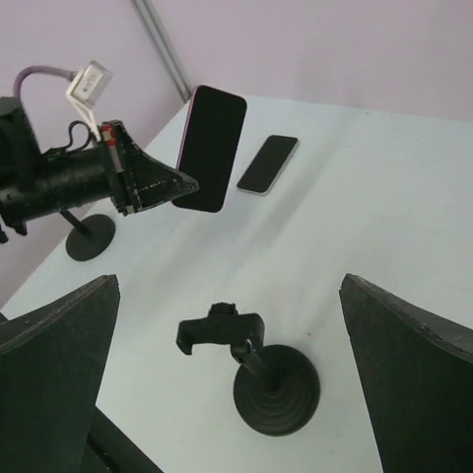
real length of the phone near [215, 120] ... 14.6 cm
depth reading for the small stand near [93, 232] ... 78.6 cm
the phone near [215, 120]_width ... 6.8 cm
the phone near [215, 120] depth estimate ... 45.5 cm
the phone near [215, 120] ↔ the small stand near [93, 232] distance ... 44.2 cm
